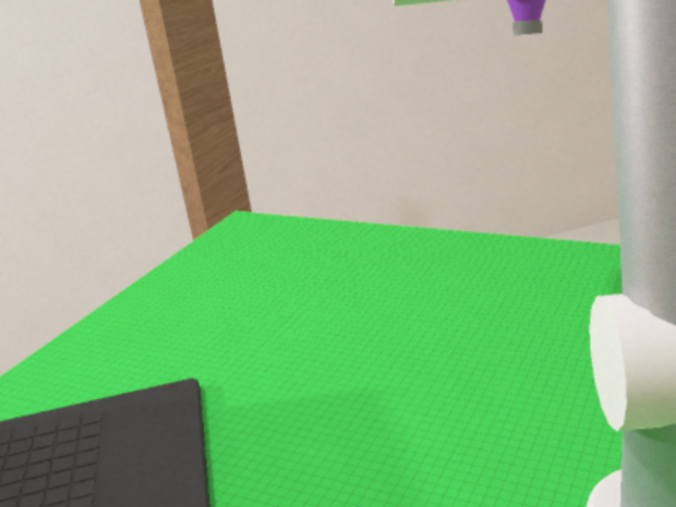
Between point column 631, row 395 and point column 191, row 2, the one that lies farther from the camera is point column 191, row 2.
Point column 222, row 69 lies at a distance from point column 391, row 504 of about 104.7 centimeters.
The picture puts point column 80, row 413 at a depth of 72.1 centimeters.
